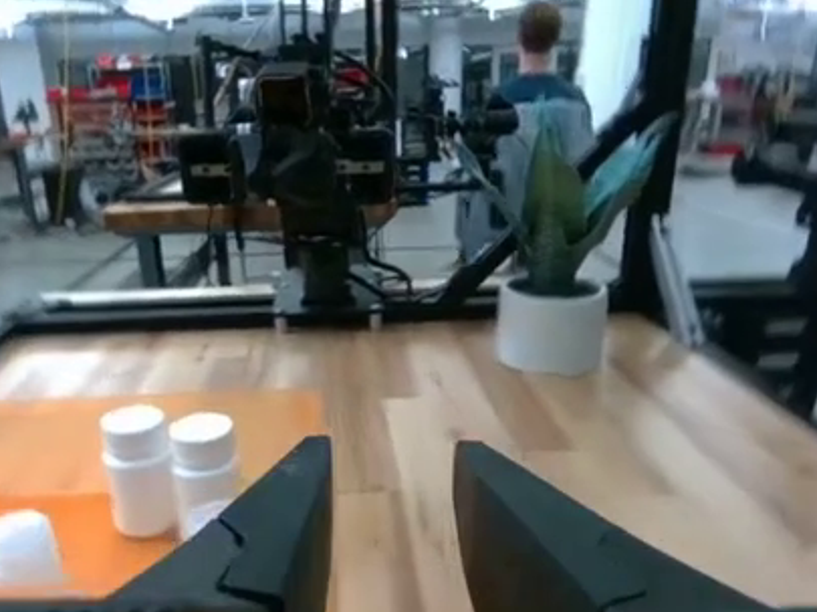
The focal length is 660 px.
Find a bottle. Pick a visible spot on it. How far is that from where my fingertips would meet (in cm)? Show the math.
Where the fingertips would meet: at (402, 476), depth ≈ 11.0 cm
Bottle: at (138, 453), depth ≈ 37.9 cm
Ahead = object depth - fingertip depth = 37.9 - 11.0 = 26.9 cm
Right of the fingertips ≈ -12.8 cm
Down from the fingertips ≈ 3.4 cm
Total distance = √(ahead² + right² + down²) = √(26.9² + (-12.8)² + 3.4²) = 30.0 cm
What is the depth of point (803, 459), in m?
0.45
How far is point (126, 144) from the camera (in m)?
4.27
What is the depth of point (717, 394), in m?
0.55
